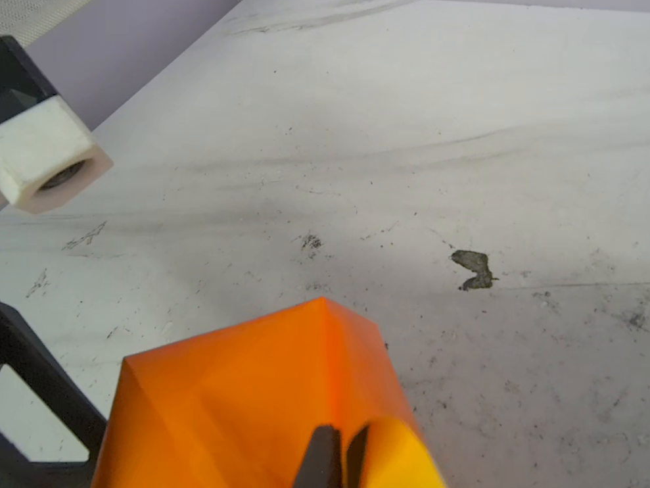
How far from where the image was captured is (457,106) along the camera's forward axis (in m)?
0.36

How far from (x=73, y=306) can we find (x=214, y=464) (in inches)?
13.27

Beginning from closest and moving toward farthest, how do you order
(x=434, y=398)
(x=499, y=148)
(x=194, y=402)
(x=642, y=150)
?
(x=194, y=402) < (x=434, y=398) < (x=642, y=150) < (x=499, y=148)

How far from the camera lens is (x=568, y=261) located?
0.854 ft

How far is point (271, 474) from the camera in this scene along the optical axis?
11.8 centimetres

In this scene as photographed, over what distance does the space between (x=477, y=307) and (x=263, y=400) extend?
0.17m

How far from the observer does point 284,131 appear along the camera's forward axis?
17.16 inches

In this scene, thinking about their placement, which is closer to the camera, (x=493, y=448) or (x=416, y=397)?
(x=493, y=448)

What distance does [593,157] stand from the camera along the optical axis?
0.951ft

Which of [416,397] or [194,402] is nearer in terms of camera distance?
[194,402]

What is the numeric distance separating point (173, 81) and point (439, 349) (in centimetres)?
50.2

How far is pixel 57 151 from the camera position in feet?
0.47

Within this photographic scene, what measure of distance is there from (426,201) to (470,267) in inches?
2.45

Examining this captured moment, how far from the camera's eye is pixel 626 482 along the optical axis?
19.9cm

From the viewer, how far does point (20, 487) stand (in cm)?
12.2

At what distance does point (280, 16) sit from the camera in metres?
0.58

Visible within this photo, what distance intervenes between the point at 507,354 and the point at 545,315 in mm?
31

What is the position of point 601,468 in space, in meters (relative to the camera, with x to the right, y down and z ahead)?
(0.127, 0.094, 0.205)

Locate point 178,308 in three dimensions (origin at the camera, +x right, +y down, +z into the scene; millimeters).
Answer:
(-112, 44, 356)

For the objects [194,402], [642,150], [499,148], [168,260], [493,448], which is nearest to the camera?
[194,402]

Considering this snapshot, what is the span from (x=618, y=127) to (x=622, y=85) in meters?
0.04

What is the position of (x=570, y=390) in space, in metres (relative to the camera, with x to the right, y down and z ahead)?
(0.125, 0.068, 0.225)

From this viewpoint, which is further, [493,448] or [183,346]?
[493,448]
